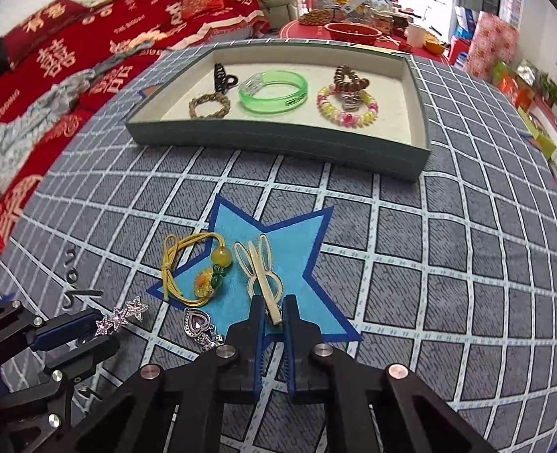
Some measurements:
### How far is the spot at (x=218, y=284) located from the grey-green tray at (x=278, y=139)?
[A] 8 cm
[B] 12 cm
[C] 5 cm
B

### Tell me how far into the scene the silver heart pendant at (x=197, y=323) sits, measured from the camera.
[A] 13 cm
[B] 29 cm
A

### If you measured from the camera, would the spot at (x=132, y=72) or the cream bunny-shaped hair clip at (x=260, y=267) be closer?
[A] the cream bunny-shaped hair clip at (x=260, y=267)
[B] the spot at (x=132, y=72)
A

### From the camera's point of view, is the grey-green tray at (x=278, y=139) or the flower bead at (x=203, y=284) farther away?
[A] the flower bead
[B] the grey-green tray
B

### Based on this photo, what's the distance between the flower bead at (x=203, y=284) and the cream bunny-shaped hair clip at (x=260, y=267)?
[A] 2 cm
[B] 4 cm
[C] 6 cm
B

